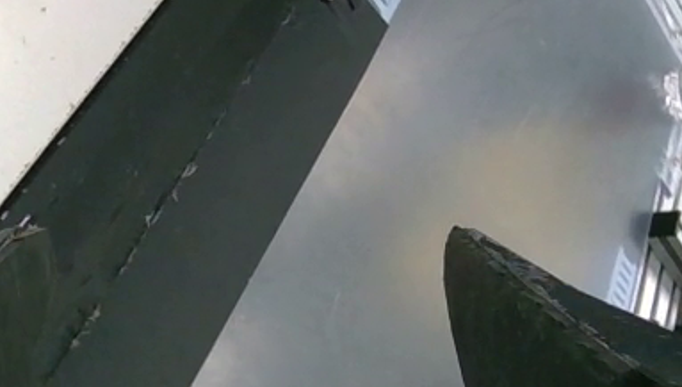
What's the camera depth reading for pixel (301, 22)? From the lens, pixel (301, 22) is about 0.466 metres away.
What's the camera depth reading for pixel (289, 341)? From the lens, pixel (289, 341) is about 0.434 metres away.
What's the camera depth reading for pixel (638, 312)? From the lens, pixel (638, 312) is about 0.737 metres away.
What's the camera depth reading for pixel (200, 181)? From the lens, pixel (200, 181) is about 0.400 metres away.
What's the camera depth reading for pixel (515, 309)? From the lens, pixel (515, 309) is about 0.114 metres away.
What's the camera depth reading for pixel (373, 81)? From the lens, pixel (373, 81) is about 0.509 metres away.
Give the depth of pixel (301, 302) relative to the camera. From where the picture was taken, pixel (301, 302) is about 0.443 metres away.
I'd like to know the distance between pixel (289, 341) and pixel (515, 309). The 3D distance between pixel (289, 341) and pixel (515, 309) comes to 0.331 metres.
